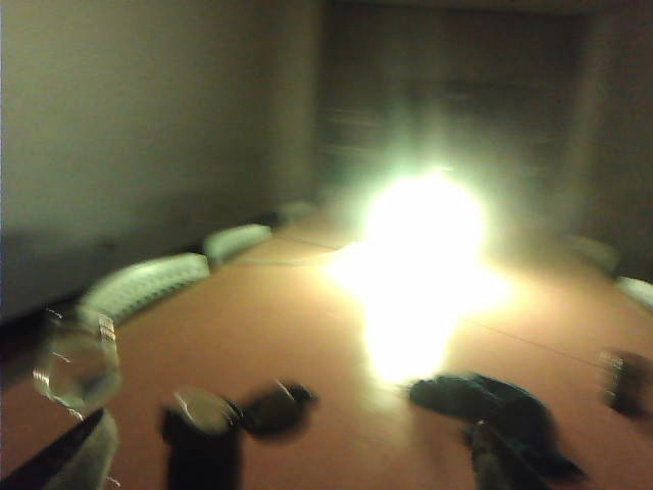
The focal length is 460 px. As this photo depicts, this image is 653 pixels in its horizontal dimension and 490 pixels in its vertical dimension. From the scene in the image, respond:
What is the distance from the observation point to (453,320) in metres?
1.173

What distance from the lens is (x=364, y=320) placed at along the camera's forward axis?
1145mm

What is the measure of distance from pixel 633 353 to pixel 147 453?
1.003m

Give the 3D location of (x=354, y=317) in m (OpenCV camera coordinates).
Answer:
(0.055, 0.185, 1.148)

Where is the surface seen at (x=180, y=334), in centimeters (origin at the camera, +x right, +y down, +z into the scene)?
(-33.3, 19.8, 101.6)

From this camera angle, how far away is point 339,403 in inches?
30.84

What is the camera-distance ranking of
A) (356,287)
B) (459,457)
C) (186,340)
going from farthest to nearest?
(356,287) > (186,340) > (459,457)

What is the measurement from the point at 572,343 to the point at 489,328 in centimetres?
18.2

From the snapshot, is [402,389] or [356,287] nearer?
[402,389]

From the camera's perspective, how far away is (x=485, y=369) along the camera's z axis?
933 mm

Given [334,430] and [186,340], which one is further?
[186,340]

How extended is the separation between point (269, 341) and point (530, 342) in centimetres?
59.0

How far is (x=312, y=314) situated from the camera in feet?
3.797

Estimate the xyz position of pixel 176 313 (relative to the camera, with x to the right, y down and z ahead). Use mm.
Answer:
(-378, 170, 1124)

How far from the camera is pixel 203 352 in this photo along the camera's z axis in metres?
0.936

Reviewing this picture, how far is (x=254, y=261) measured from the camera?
1.571 meters

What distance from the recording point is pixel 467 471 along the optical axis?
2.102 ft

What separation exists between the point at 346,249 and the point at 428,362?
852 mm

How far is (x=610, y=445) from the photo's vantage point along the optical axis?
2.322 ft

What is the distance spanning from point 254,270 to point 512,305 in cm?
78.7

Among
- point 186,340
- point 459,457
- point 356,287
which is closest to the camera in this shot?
point 459,457

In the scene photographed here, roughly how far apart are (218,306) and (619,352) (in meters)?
0.943

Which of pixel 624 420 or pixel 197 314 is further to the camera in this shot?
pixel 197 314
